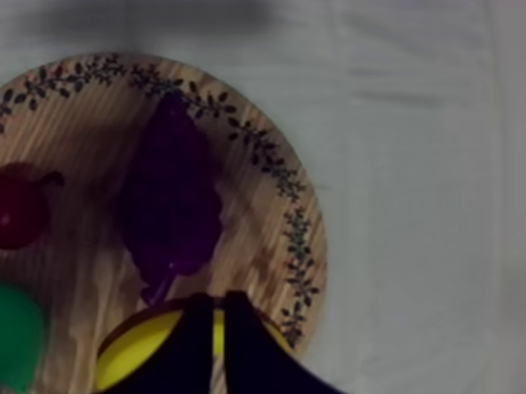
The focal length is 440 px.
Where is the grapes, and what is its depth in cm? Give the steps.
Pixel: (172, 207)
Edges: (117, 207), (215, 189)
Size in the image = sqrt((215 - 117)**2 + (207 - 189)**2) = 100 px
Actual size ~ 6.2 cm
Depth = focal length * actual size / size in the image = 440 * 6.2 / 100 = 27.3 cm
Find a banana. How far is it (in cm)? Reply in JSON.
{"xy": [134, 344], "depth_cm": 27.2}
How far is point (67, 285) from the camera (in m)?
0.281
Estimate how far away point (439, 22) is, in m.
0.348
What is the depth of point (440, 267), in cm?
37.7
